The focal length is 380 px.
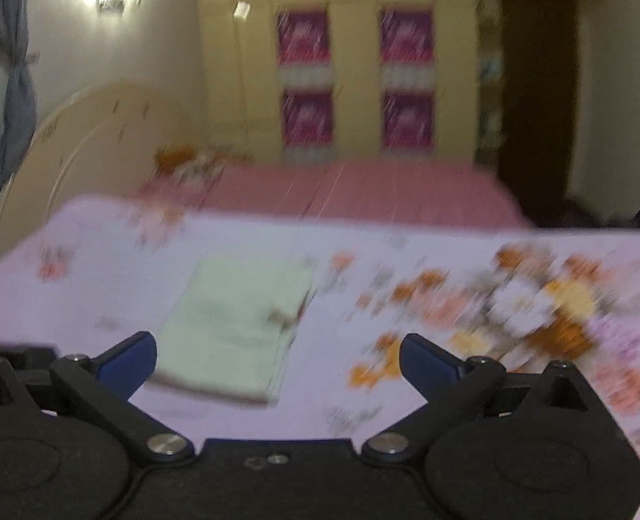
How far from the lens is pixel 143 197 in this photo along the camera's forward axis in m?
1.77

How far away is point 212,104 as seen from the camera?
8.900ft

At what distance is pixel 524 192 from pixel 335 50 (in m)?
2.14

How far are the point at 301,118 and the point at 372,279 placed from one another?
2332 millimetres

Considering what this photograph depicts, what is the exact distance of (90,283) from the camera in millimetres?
619

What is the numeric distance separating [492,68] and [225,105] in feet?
7.38

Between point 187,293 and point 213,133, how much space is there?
2.58m

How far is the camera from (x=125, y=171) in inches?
67.78

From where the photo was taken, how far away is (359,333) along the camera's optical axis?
0.53 m

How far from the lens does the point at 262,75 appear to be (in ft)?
8.43

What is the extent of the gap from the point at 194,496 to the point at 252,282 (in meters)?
0.57

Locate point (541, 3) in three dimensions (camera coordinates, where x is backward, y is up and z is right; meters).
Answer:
(-2.275, 2.186, 2.025)

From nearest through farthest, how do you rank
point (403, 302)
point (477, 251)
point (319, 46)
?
1. point (403, 302)
2. point (477, 251)
3. point (319, 46)

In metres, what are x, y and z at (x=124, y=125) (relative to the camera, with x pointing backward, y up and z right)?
(-1.671, 0.702, -1.003)

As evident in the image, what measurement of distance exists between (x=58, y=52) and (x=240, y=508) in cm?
184.6

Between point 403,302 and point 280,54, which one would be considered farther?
point 280,54

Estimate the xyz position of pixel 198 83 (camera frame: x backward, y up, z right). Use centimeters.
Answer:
(-250.8, 133.7, -89.6)

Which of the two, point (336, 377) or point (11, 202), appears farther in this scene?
point (11, 202)

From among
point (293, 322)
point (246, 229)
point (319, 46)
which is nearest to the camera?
point (293, 322)

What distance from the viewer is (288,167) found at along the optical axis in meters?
2.33

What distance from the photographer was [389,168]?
213.4cm

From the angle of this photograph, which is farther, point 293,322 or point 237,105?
point 237,105

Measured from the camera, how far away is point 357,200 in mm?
1702
